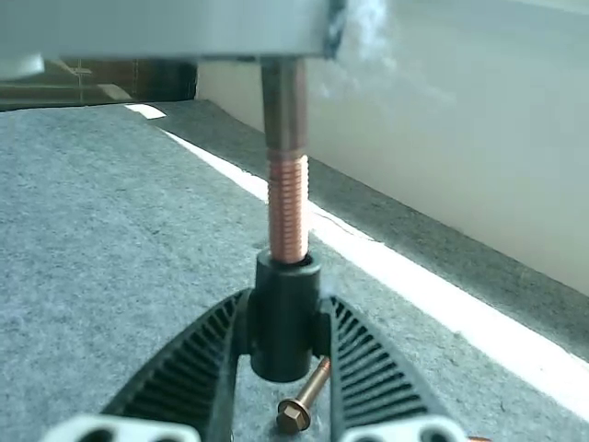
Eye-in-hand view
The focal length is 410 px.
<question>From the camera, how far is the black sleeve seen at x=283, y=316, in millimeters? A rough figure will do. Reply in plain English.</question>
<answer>The distance between the lens and the black sleeve seen at x=283, y=316 is 115 millimetres.</answer>
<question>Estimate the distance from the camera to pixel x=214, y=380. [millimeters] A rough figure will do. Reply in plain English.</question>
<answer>The distance from the camera to pixel x=214, y=380 is 90 millimetres.</answer>
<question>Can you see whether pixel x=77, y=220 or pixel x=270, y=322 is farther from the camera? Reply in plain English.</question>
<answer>Of the two, pixel x=77, y=220 and pixel x=270, y=322, the farther is pixel x=77, y=220.</answer>
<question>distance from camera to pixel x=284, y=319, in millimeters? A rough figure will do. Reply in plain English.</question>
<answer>Along the camera's viewing axis, pixel x=284, y=319 is 115 millimetres out.</answer>
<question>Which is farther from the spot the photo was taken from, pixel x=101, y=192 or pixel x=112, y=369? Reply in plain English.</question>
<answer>Seen from the camera, of pixel x=101, y=192 and pixel x=112, y=369 the further one is pixel x=101, y=192.</answer>
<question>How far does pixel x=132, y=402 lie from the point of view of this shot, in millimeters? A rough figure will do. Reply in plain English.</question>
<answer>In this image, the depth of pixel x=132, y=402 is roughly 81 millimetres.</answer>
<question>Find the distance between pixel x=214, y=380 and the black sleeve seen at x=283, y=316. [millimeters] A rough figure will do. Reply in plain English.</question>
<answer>The distance of pixel x=214, y=380 from the black sleeve seen at x=283, y=316 is about 30 millimetres.</answer>
